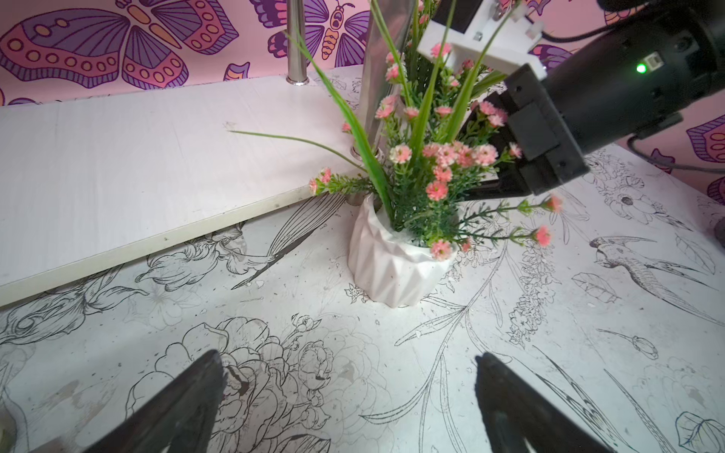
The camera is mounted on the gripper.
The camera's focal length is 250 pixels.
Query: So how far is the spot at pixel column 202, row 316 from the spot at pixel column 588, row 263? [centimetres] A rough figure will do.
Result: That's roughly 41 cm.
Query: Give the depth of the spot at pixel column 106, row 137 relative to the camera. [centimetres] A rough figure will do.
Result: It's about 23 cm away.
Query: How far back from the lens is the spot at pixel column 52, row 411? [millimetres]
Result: Close to 163 mm.
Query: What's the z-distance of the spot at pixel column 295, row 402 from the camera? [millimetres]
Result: That's 182 mm.
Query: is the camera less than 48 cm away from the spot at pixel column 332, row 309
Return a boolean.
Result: True
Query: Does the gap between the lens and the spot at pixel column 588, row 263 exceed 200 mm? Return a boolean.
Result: True
